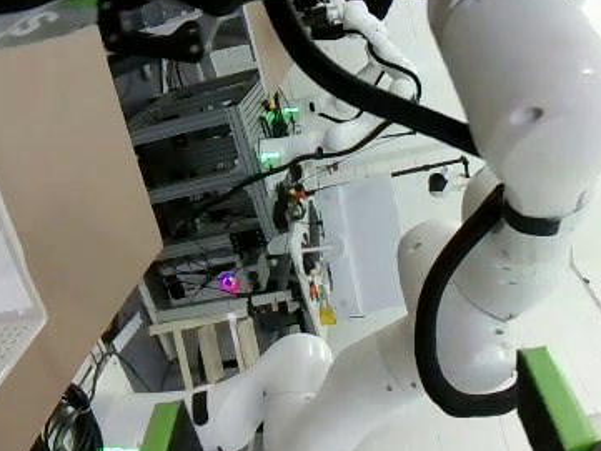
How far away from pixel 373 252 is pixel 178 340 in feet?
3.27

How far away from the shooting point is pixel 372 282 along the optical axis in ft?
8.37

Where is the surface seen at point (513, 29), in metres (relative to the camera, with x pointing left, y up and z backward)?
(-0.116, 0.108, -0.305)

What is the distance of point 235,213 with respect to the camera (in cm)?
256.0

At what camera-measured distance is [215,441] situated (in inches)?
33.29

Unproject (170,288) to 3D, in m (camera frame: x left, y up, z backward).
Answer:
(0.592, -0.288, -2.705)

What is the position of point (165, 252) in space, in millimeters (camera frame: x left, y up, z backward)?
(594, -118, -2620)

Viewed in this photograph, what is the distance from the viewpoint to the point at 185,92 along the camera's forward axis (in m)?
3.00

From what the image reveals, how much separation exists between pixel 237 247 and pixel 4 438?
2.02 metres

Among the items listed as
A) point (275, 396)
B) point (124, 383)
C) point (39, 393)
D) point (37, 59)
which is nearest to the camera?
point (39, 393)

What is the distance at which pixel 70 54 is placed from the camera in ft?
2.67

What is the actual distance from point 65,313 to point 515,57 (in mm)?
601

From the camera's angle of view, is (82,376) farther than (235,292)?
No

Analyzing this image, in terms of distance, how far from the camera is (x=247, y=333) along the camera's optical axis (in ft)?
8.65

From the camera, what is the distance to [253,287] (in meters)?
2.56

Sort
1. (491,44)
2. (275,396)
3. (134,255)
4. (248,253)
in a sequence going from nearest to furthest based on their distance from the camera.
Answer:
1. (491,44)
2. (275,396)
3. (134,255)
4. (248,253)

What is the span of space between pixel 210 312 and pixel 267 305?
9.55 inches

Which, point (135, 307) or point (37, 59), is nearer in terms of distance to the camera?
point (37, 59)

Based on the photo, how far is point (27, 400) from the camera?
0.59m

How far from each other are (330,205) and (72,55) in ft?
5.89

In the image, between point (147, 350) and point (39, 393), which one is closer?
point (39, 393)

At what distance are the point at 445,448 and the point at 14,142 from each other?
306.8cm

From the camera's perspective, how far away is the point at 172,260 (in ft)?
8.71
